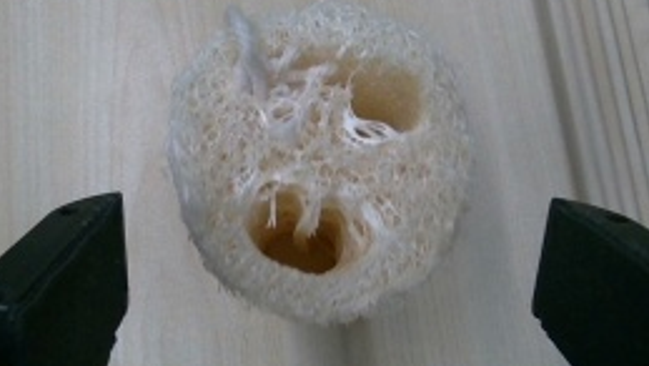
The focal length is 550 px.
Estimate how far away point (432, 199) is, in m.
0.10
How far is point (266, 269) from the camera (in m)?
0.10
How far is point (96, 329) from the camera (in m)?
0.08
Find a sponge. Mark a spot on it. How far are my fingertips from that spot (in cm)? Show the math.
Where the fingertips would meet: pixel (320, 214), depth ≈ 11.2 cm
Sponge: pixel (321, 154), depth ≈ 10.4 cm
Forward = object depth - fingertip depth = 10.4 - 11.2 = -0.8 cm
Right of the fingertips ≈ 0.0 cm
Down from the fingertips ≈ -1.2 cm
Total distance = √(forward² + right² + down²) = √((-0.8)² + 0.0² + (-1.2)²) = 1.4 cm
